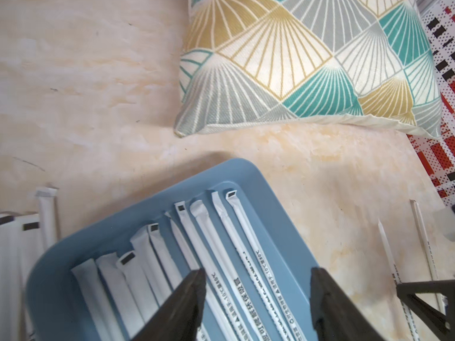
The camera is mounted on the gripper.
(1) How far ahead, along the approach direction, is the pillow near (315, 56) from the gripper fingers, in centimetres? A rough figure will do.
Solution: 16 cm
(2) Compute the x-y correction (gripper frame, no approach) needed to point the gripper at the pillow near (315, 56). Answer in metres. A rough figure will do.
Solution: right: 0.06 m; up: 0.09 m
